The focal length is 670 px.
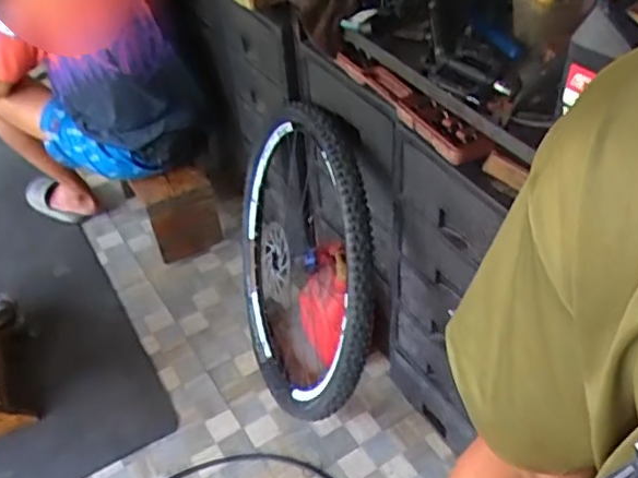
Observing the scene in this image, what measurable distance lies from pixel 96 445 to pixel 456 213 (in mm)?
984

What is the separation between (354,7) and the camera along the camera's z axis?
1141mm

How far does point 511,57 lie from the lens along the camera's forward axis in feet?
3.356

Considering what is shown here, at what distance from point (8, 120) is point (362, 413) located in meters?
1.217

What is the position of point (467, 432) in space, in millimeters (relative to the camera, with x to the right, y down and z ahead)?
(313, 409, 1407)

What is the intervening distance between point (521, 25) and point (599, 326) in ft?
2.905

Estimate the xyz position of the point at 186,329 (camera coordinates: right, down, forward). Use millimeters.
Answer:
(-348, 237, 1811)

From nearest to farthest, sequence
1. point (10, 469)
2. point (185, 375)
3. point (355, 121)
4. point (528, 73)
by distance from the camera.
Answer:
point (528, 73) < point (355, 121) < point (10, 469) < point (185, 375)

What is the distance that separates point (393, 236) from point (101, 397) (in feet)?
2.705

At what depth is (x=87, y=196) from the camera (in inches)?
83.35

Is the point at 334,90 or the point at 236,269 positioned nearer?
the point at 334,90

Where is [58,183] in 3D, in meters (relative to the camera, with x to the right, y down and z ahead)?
(-0.812, -0.173, 2.174)

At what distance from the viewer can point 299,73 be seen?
1.429m

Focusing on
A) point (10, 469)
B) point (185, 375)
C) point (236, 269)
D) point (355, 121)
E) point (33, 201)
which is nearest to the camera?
point (355, 121)

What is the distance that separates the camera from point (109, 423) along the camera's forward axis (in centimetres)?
159.2

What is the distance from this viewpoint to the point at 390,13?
1.111 m

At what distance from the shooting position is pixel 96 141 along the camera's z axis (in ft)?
5.885

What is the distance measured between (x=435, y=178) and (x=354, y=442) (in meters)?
0.683

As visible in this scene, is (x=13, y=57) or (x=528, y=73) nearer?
(x=528, y=73)

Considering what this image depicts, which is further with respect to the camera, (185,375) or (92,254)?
(92,254)

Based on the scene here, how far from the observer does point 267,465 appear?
149.7cm

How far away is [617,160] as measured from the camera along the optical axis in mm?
243

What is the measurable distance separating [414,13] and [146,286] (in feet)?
3.770
